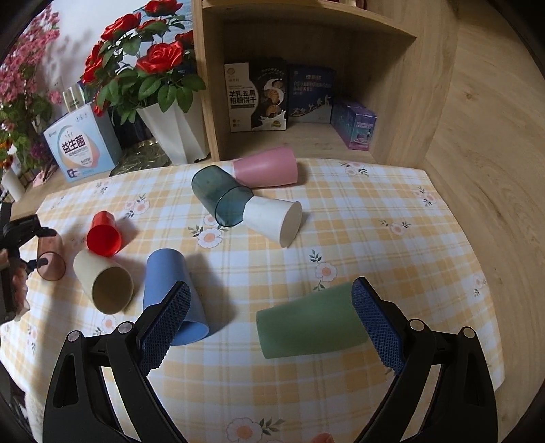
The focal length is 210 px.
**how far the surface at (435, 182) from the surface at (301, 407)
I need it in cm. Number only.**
56.0

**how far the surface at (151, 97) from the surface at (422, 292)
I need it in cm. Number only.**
58.0

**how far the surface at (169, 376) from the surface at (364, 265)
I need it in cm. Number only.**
29.8

